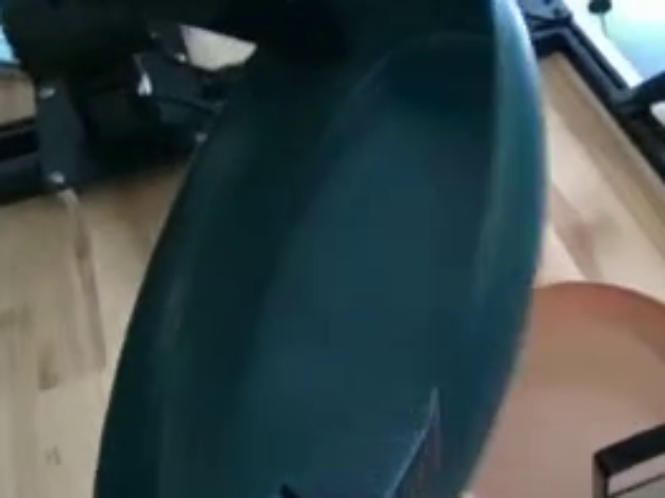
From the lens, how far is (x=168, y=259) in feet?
0.883

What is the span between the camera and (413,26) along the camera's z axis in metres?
0.219

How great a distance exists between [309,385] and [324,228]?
4.6 cm

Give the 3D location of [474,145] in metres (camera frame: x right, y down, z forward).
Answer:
(0.032, -0.024, 0.184)

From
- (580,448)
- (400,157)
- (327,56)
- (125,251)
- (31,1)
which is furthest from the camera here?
(125,251)

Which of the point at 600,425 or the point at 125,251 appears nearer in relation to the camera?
the point at 600,425

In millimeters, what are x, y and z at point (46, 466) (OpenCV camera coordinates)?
(-165, 129, 516)

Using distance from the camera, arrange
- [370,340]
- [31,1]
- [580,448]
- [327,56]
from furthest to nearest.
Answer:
[31,1], [580,448], [327,56], [370,340]

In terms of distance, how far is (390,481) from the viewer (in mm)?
75

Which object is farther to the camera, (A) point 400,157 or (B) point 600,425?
(B) point 600,425

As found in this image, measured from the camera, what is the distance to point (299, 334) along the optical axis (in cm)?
22.0

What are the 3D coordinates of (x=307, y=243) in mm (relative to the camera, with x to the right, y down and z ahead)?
(-6, -1, 235)

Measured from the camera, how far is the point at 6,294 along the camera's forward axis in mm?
614

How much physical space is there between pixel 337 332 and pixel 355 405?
2.5 centimetres

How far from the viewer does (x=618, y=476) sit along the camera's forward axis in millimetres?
272

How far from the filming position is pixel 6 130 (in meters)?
0.712

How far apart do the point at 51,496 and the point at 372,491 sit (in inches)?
18.70

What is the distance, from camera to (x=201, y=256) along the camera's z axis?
26.4 cm

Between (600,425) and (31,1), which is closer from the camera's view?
(600,425)

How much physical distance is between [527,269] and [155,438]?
148 millimetres

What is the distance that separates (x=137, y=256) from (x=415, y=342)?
46.9cm

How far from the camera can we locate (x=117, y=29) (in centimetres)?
58.9
